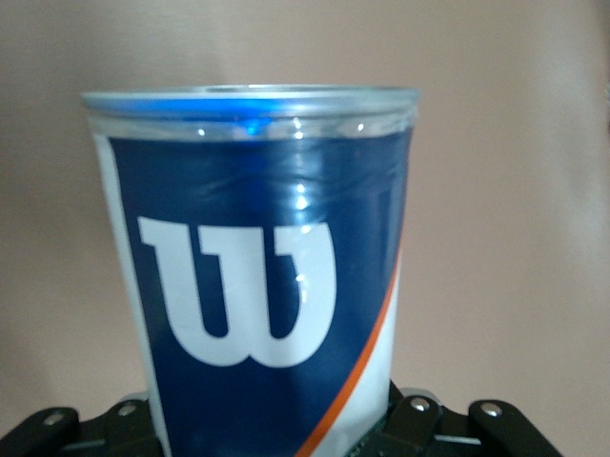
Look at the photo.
How big is the gap between the gripper tips and the can seen at (267,285) (metres)? Number only.
0.096
